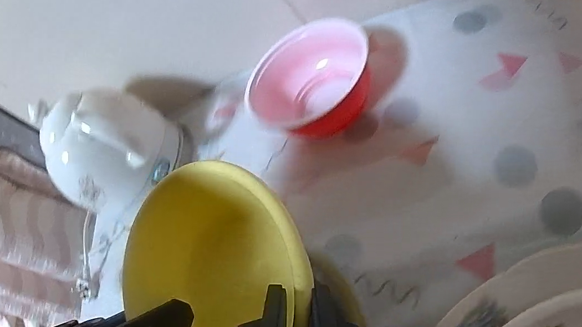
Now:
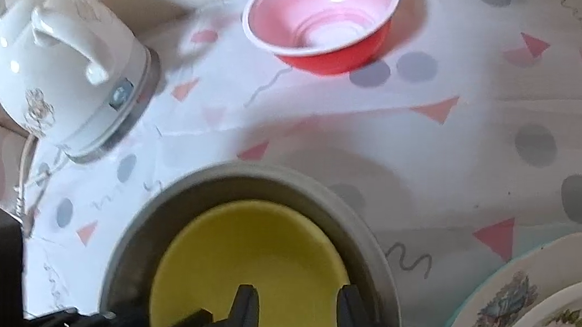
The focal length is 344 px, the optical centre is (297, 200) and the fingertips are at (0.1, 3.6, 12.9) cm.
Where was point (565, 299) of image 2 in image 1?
[541, 314]
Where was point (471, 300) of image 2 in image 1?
[441, 325]
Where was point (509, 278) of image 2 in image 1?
[475, 302]
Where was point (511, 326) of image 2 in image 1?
out of view
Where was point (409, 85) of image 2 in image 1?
[395, 132]
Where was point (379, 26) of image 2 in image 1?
[355, 84]
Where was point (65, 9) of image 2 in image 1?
[97, 109]
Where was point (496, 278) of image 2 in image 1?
[464, 303]
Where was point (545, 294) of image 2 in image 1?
[516, 313]
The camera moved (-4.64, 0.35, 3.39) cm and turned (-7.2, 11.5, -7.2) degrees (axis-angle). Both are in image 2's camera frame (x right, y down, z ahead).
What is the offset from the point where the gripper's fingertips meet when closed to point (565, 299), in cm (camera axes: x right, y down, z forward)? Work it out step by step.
Same point in image 1: (541, 314)
Lens distortion: too large to triangulate
Estimated depth ≈ 11.8 cm
Right of the camera ≈ 12.4 cm
Down from the camera ≈ 4.6 cm
Offset = (right, down, depth) − fingertips = (12.4, 4.6, 11.8) − (0.1, 3.6, 12.9) = (12.3, 1.0, -1.1) cm
Is that point where the fingertips would close? no
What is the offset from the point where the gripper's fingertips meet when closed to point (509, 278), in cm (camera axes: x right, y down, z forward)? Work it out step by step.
Same point in image 1: (475, 302)
Lens distortion: too large to triangulate
Estimated depth ≈ 13.0 cm
Right of the camera ≈ 9.5 cm
Down from the camera ≈ 3.5 cm
Offset = (right, down, depth) − fingertips = (9.5, 3.5, 13.0) − (0.1, 3.6, 12.9) = (9.4, -0.1, 0.1) cm
Is that point where the fingertips would close? no
